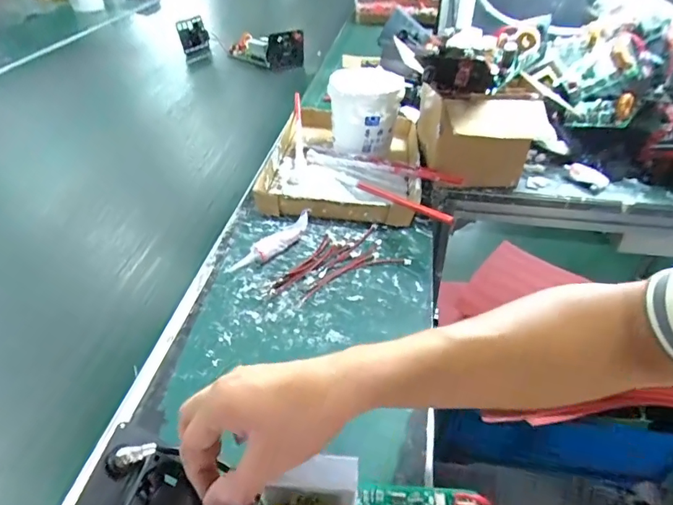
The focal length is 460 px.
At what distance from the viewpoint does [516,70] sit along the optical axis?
697 millimetres

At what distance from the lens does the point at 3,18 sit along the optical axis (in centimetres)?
175.6

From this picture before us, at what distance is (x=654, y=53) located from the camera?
761mm

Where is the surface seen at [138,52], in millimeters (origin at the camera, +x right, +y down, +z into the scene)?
(-958, -967, 2214)

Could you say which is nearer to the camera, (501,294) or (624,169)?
(624,169)

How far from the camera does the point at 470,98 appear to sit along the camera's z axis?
25.07 inches

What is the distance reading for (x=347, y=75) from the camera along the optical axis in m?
0.776

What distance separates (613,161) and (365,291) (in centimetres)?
52.2

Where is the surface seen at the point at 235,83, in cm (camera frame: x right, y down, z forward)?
(-27.9, -46.4, 126.2)

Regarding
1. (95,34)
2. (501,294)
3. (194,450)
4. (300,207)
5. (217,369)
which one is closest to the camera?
(194,450)

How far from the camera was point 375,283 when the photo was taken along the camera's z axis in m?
0.555

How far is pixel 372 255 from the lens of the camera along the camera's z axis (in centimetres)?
59.0

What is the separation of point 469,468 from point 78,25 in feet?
7.415

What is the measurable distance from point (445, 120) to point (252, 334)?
0.398 m

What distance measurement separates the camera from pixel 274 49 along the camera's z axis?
1271mm

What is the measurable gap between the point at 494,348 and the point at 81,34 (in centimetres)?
231.1

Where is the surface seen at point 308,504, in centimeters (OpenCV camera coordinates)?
(-1.9, 17.3, 31.4)

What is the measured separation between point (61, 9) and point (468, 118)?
2.024m

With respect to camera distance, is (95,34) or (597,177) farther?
(95,34)

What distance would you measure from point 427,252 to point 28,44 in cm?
203.6

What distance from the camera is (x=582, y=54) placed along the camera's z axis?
2.453ft

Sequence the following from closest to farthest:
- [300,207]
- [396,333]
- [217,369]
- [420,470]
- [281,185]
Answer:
1. [420,470]
2. [217,369]
3. [396,333]
4. [300,207]
5. [281,185]
